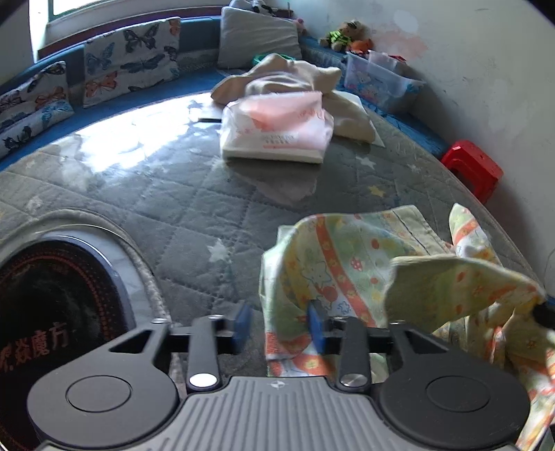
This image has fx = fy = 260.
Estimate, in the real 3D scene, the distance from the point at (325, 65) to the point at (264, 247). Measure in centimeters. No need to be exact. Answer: 178 centimeters
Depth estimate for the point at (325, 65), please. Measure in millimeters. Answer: 1453 millimeters
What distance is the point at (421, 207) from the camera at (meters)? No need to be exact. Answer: 0.29 meters
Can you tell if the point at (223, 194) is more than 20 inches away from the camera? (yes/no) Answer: no
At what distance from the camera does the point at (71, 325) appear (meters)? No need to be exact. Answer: 0.15 meters
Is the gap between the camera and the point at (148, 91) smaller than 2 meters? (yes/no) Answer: yes
